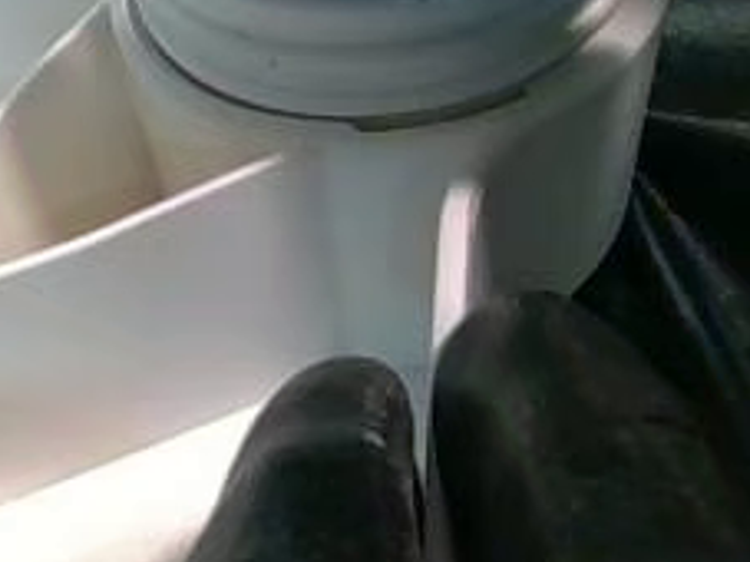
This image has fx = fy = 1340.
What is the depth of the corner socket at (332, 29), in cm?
12.6
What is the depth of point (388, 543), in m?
0.069
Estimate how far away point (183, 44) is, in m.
0.125
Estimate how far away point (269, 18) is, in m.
0.117
